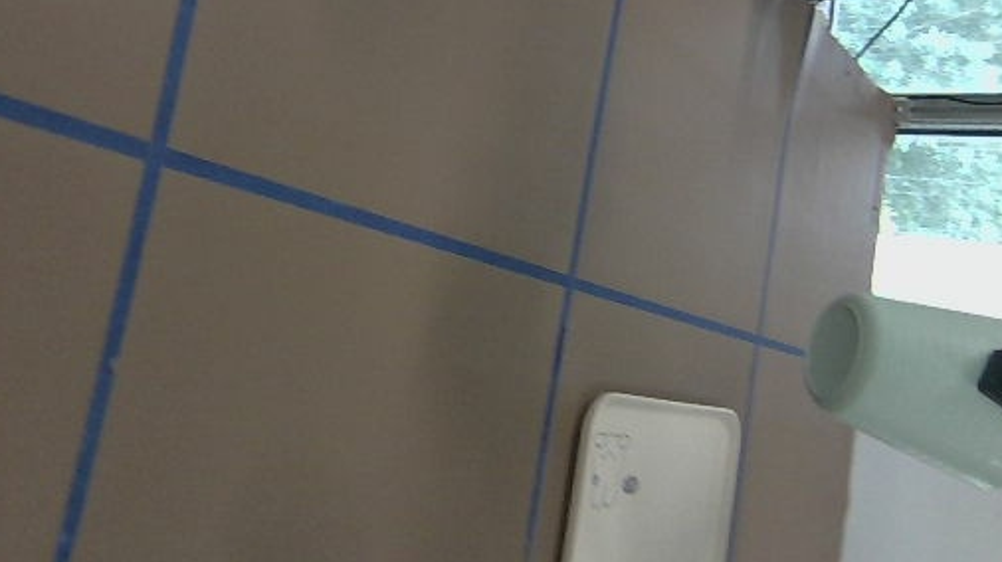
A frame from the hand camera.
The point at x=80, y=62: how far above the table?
around 0.0 centimetres
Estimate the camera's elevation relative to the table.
around 40.8 centimetres
